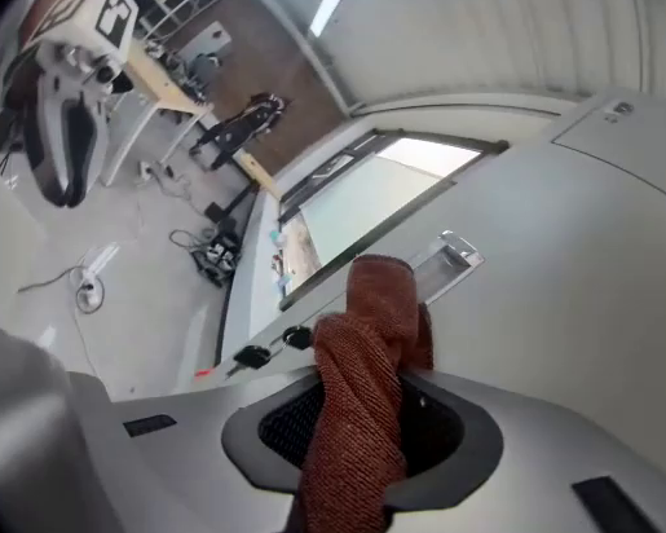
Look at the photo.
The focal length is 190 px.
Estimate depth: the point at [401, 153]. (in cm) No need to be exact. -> 201 centimetres
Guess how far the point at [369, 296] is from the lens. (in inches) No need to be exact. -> 4 inches
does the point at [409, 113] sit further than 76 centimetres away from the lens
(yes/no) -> yes
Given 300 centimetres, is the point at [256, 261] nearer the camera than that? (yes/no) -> yes
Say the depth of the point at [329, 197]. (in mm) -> 2316 millimetres
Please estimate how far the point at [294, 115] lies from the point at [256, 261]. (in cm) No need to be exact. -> 300 centimetres
